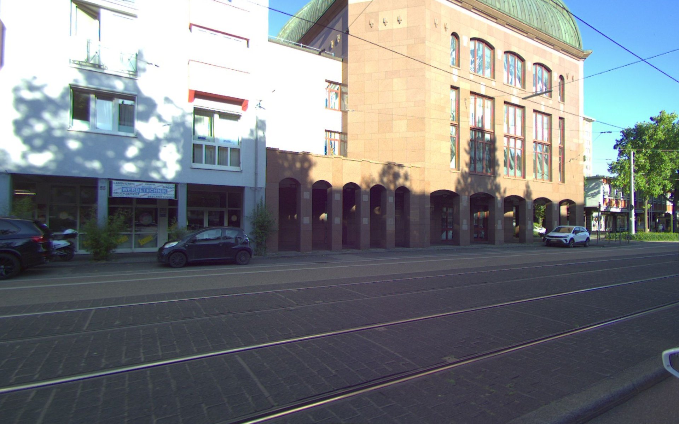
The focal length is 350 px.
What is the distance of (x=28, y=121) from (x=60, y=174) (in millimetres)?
1956

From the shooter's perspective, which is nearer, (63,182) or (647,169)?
(63,182)

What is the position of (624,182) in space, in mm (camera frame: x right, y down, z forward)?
(37422, -4048, 46165)

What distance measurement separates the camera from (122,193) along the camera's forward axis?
13667mm

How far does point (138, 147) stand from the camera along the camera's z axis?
45.9 feet

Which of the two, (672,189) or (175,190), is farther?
(672,189)

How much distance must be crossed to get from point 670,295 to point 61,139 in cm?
1854

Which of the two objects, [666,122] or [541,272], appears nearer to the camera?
[541,272]

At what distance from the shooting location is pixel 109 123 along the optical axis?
13665 millimetres

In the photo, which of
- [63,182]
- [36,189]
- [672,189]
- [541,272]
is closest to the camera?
[541,272]

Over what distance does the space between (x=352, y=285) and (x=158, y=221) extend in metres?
12.4

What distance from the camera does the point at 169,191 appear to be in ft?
47.8

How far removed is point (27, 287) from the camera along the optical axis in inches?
395

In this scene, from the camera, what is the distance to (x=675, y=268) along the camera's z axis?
11467mm

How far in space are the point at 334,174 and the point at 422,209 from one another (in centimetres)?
644

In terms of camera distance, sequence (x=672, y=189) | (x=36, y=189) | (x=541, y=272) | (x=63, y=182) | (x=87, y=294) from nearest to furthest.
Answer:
(x=87, y=294), (x=541, y=272), (x=63, y=182), (x=36, y=189), (x=672, y=189)

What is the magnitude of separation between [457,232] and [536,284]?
15101 millimetres

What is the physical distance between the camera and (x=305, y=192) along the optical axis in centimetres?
1764

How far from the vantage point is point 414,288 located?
8.21 m

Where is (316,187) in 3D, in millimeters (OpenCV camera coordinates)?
(-1466, -1482, 19889)

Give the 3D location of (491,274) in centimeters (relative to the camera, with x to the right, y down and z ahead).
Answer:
(440, 170, 1025)

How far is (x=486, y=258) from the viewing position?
16114mm

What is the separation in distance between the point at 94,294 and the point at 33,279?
4461 millimetres
